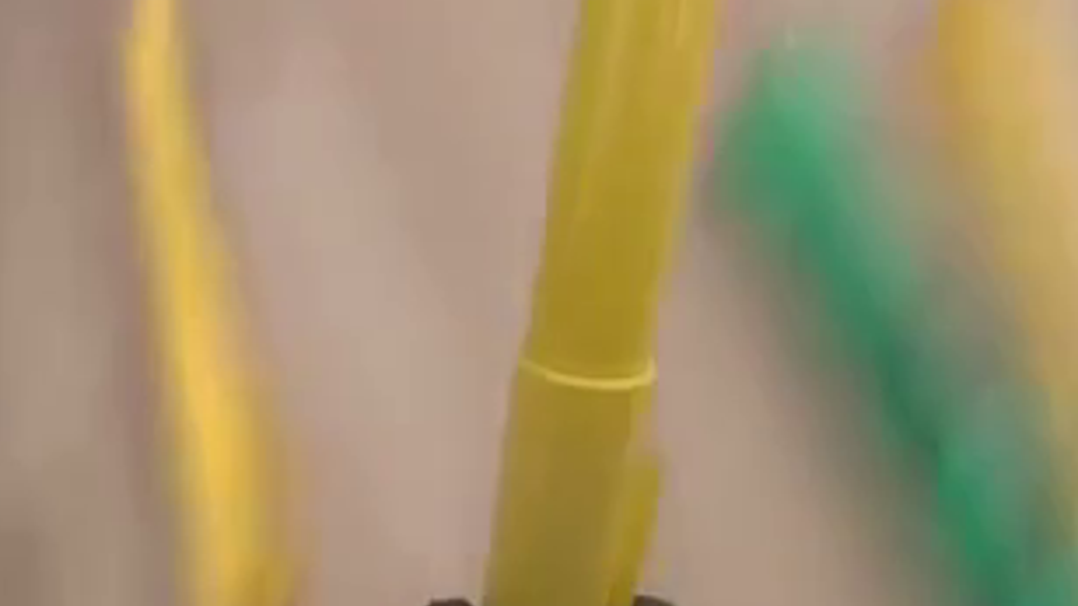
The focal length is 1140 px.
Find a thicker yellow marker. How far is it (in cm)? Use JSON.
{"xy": [236, 565], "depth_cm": 19.1}
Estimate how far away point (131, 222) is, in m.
0.217
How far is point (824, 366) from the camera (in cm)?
20.9
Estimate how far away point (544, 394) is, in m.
0.090
